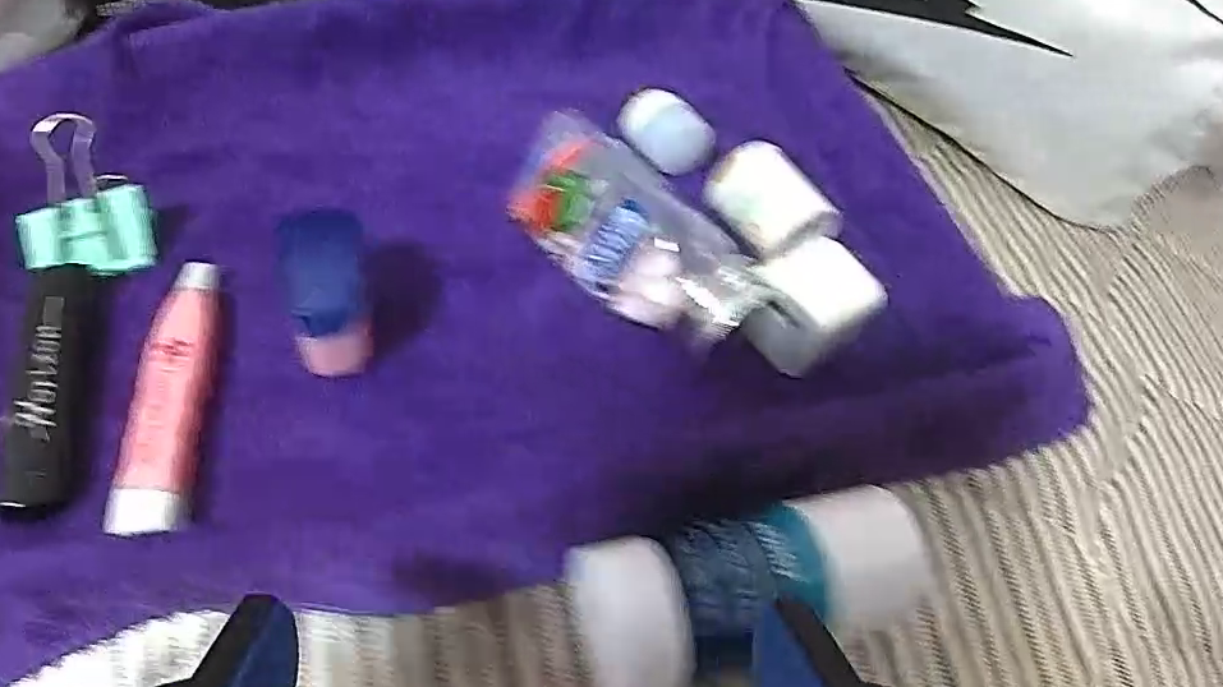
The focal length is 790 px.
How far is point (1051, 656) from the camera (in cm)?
17.8
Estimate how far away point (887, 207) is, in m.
0.234
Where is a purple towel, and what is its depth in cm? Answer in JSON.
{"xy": [410, 56], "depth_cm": 27.4}
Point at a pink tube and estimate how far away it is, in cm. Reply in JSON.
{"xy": [168, 401], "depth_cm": 18.7}
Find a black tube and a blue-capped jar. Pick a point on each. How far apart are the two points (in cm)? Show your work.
Black tube: at (42, 401), depth ≈ 18.3 cm
Blue-capped jar: at (321, 293), depth ≈ 18.2 cm
Offset across the image ≈ 8.5 cm
Depth offset = 18.3 − 18.2 = 0.1 cm
Straight-line distance = √(offset across the image² + depth offset²) = √(8.5² + 0.1²) = 8.5 cm
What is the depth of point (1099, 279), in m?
0.264
